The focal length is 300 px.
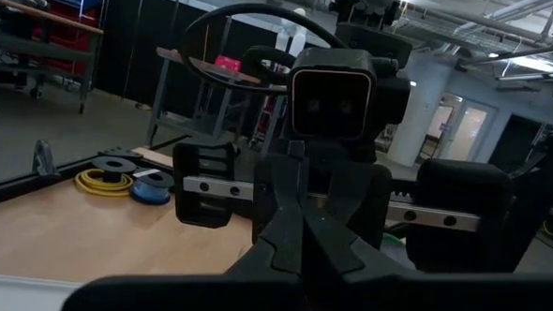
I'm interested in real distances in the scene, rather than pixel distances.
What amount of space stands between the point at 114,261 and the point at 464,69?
5.339 m

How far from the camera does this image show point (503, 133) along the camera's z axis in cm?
452.3

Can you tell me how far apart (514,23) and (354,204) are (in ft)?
16.839

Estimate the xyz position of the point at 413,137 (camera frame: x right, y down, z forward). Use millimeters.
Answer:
(2136, -283, 4730)

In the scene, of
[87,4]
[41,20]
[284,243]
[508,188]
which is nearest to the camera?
[284,243]

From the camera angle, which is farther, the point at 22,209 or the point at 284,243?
the point at 22,209

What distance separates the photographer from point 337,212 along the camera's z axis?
15.9 centimetres

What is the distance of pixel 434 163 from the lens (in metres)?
0.175

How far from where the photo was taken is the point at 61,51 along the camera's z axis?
314.3cm

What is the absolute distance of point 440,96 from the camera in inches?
182.10

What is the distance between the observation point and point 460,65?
178.02 inches

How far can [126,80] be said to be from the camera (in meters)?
4.311

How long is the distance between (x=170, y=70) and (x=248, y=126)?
1.404m

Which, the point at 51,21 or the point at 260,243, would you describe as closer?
the point at 260,243

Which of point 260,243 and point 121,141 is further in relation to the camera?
point 121,141

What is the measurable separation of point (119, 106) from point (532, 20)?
5.488 meters

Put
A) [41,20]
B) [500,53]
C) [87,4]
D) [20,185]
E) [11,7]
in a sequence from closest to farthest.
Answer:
[20,185] → [11,7] → [41,20] → [87,4] → [500,53]

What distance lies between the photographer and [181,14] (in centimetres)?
413.4

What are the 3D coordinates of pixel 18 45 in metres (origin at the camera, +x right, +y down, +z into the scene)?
(-2.289, -0.976, 2.667)

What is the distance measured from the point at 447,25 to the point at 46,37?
5.124m

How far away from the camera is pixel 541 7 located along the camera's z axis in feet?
11.213

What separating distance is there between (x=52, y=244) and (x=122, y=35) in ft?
15.227

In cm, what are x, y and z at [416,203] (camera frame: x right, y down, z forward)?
(8.3, 2.9, 18.0)
